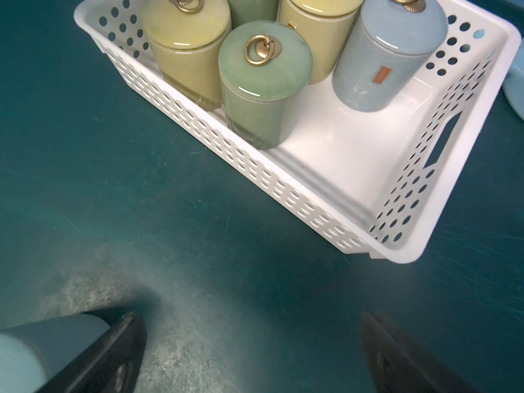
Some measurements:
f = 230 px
<question>If this photo were rotated a quarter turn counterclockwise, would the green canister seen at (265, 61) end up above or below the pale blue canister seen at (400, 29)? Return JSON.</question>
<answer>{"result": "below"}</answer>
<question>Which edge of the image, right or left, is the gripper closer to than the pale blue canister seen at (400, 29) is? Return JSON.</question>
<answer>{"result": "left"}</answer>
<question>From the camera's view, to catch the green canister seen at (265, 61) before it topples sideways into the yellow canister seen at (186, 27), put the support on its left or right side? Return JSON.</question>
<answer>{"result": "left"}</answer>
